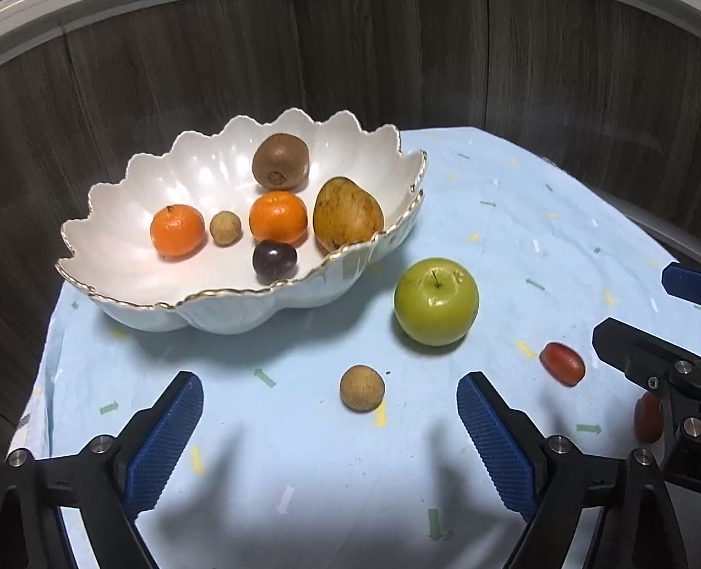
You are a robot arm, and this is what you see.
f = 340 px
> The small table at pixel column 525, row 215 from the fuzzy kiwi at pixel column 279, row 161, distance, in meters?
distance from the small table at pixel column 525, row 215 to the fuzzy kiwi at pixel column 279, row 161 is roughly 0.233 meters
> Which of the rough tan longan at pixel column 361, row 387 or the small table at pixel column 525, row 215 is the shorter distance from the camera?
Between the rough tan longan at pixel column 361, row 387 and the small table at pixel column 525, row 215, the lens is nearest to the rough tan longan.
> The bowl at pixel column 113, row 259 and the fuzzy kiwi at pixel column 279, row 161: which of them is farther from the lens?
When the bowl at pixel column 113, row 259 and the fuzzy kiwi at pixel column 279, row 161 are compared by camera distance, the farther is the fuzzy kiwi.
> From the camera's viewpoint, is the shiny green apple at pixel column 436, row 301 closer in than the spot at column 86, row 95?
yes
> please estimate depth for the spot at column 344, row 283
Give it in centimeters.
From the viewpoint of this photo, the spot at column 344, row 283 is 17.7 centimeters away.
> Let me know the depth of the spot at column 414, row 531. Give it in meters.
Along the camera's viewing axis, the spot at column 414, row 531 is 0.116 meters out.
